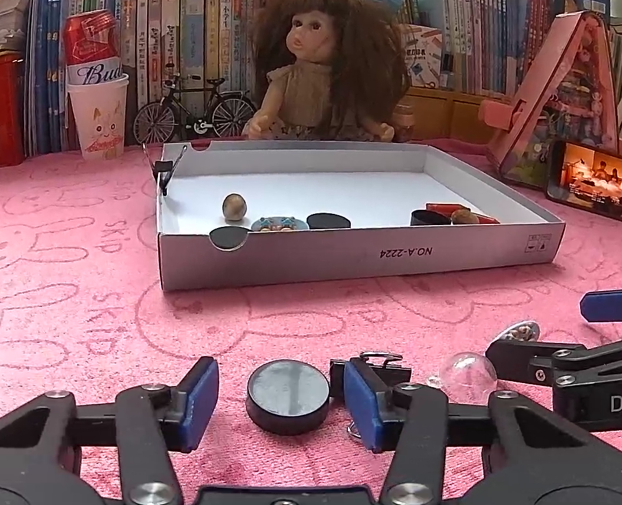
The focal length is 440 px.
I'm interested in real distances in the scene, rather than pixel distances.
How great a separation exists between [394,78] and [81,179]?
38.0cm

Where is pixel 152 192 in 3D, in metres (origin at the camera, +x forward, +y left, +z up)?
(0.384, 0.145, 0.055)

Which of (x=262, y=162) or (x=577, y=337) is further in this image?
(x=262, y=162)

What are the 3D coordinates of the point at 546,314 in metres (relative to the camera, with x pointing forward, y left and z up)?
(0.255, -0.154, -0.040)

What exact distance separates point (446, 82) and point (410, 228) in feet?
1.596

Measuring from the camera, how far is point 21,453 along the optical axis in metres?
0.059

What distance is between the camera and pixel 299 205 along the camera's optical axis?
377 millimetres

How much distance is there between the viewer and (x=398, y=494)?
0.198 feet

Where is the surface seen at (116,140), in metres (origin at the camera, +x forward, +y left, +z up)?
(0.488, 0.235, 0.138)

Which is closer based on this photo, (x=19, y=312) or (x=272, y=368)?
(x=272, y=368)

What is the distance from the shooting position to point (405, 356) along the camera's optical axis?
210 millimetres

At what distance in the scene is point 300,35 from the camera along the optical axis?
1.568 feet

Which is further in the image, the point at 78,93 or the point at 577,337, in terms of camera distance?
the point at 78,93

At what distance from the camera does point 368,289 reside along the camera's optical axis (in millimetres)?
262

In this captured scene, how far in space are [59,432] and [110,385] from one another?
0.356ft

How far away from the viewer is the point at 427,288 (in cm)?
27.2

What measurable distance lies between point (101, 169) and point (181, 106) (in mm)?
161

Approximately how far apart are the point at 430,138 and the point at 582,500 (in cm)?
66.6

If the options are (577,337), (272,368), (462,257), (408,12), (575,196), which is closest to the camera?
(272,368)

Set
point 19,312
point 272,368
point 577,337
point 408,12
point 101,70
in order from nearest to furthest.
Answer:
point 272,368 < point 19,312 < point 577,337 < point 101,70 < point 408,12

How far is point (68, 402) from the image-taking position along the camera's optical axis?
8.4 centimetres

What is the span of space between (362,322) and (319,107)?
36.0 cm

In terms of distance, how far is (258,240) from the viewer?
23.9cm
